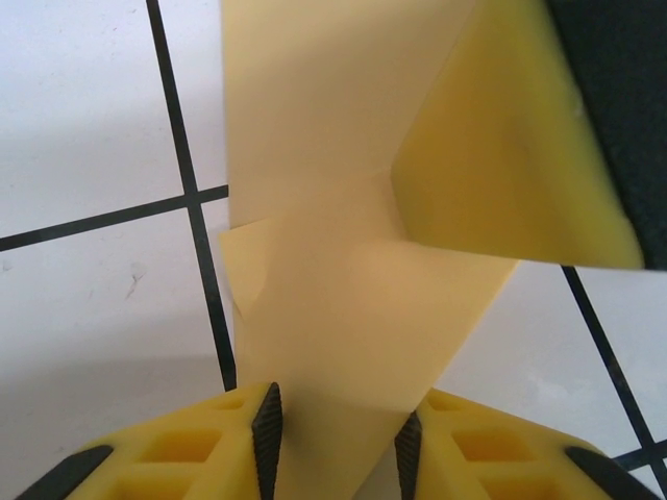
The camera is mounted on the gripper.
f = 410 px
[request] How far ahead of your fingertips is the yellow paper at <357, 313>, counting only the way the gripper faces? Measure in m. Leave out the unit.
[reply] 0.010
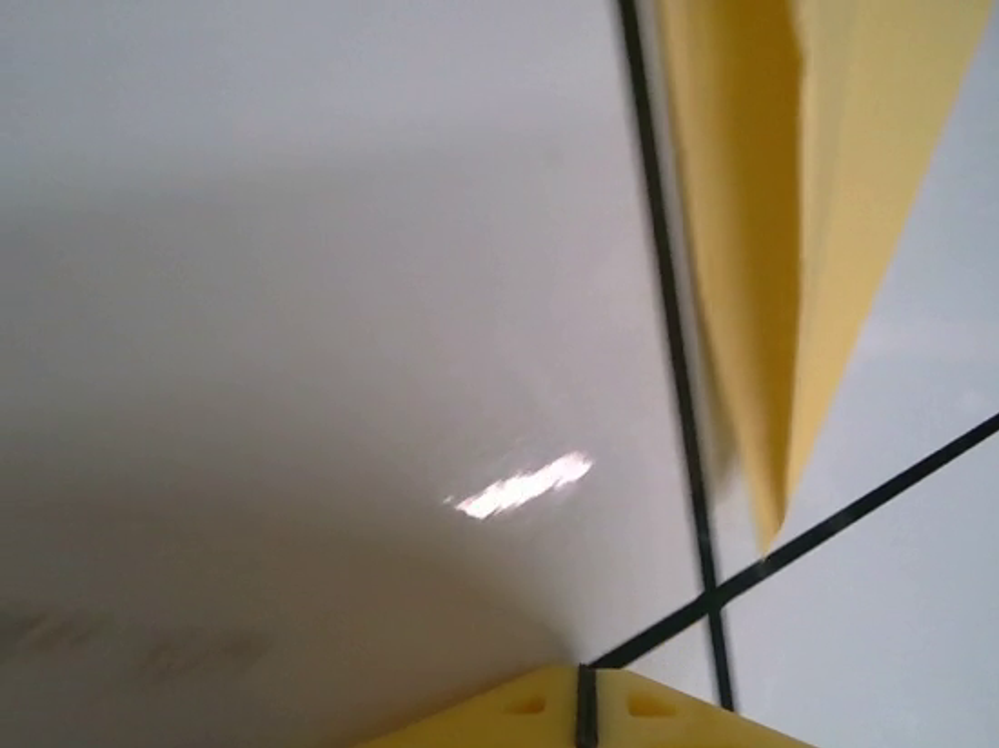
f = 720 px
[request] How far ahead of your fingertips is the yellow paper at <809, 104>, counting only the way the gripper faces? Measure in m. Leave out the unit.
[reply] 0.037
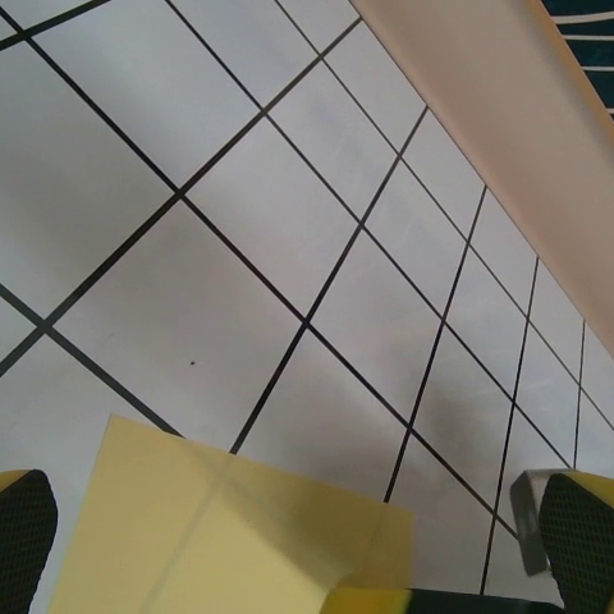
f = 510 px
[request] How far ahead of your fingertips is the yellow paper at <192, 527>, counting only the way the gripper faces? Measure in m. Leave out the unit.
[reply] 0.081
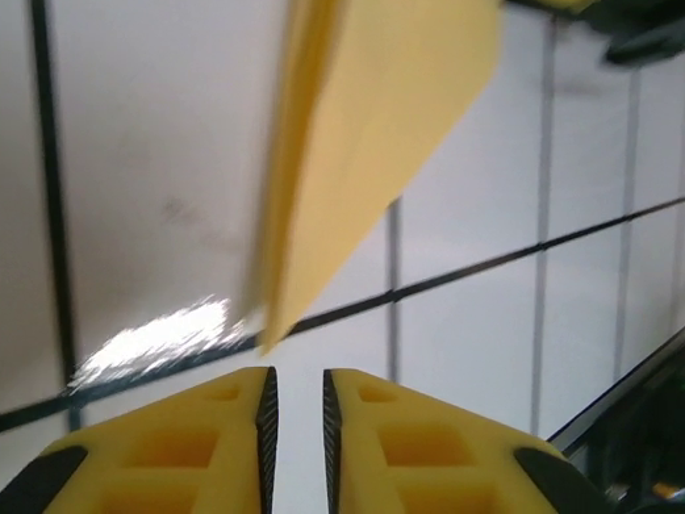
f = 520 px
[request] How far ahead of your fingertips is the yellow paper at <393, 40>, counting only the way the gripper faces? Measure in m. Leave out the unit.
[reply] 0.093
